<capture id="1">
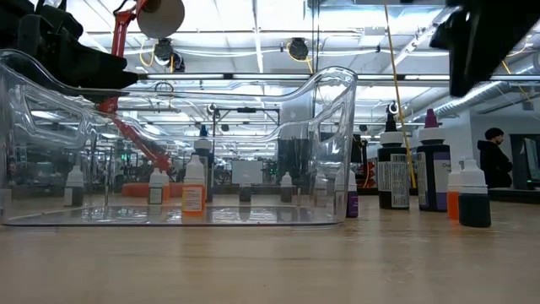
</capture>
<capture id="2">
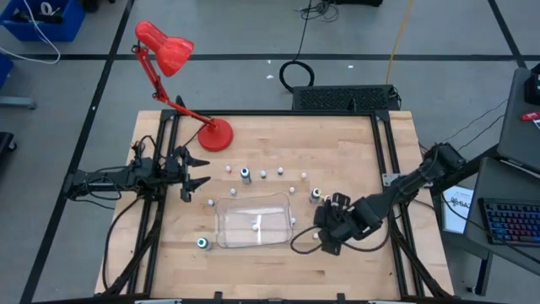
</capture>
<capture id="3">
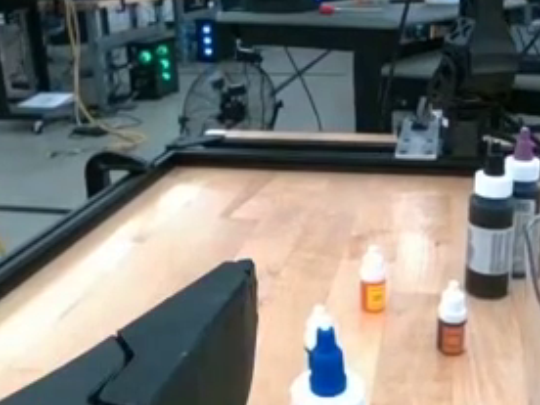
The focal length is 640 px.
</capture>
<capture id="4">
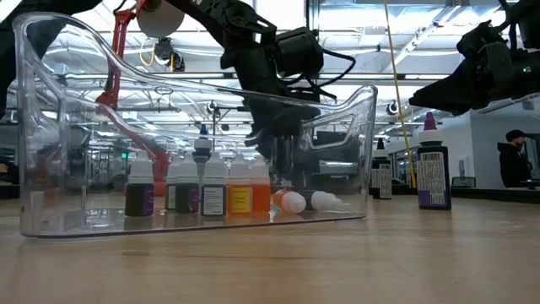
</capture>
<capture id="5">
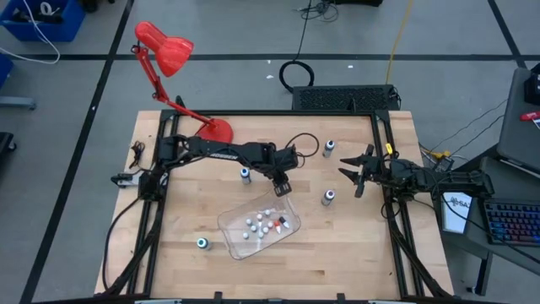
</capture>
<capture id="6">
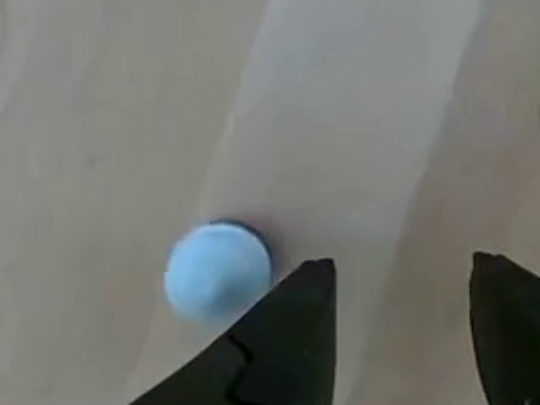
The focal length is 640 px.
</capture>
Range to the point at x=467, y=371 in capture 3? 39cm.
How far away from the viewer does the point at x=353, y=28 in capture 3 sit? 110cm.
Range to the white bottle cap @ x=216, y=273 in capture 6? 13cm.
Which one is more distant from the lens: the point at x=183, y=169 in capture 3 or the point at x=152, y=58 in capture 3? The point at x=152, y=58 in capture 3.
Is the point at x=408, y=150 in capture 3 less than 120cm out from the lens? Yes.
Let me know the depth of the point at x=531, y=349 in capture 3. 40cm.
